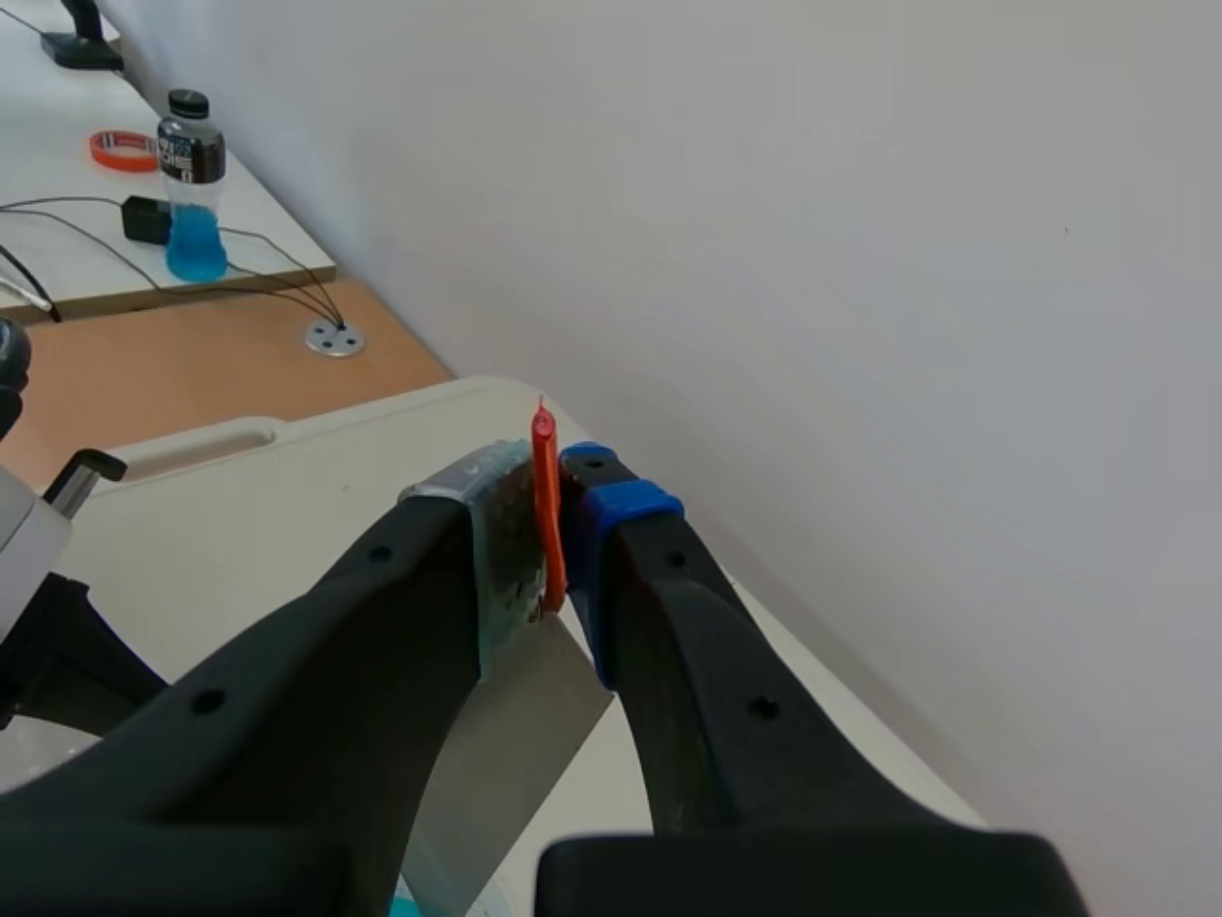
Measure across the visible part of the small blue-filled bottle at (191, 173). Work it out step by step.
Actual span ≈ 22.5 cm
Edge pixels: (190, 90), (194, 281)
Span in pixels = sqrt((194 - 190)^2 + (281 - 90)^2) = 191 px
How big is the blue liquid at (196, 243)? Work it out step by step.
Actual span ≈ 9.2 cm
Edge pixels: (196, 205), (196, 281)
Span in pixels = 281 - 205 = 76 px
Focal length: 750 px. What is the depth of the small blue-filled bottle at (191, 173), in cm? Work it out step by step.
Distance from the camera = focal length * actual span / span in pixels = 750 * 22.5 / 191 = 88.4 cm
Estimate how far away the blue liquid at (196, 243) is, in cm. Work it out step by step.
Distance from the camera = focal length * actual span / span in pixels = 750 * 9.2 / 76 = 90.8 cm
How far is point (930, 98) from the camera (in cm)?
50.1
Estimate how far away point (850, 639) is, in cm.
67.4
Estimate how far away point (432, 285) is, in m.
0.948
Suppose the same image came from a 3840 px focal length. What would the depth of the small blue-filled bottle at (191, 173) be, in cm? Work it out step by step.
Distance from the camera = focal length * actual span / span in pixels = 3840 * 22.5 / 191 = 452.4 cm
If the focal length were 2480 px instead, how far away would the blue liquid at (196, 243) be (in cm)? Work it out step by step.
Distance from the camera = focal length * actual span / span in pixels = 2480 * 9.2 / 76 = 300.2 cm
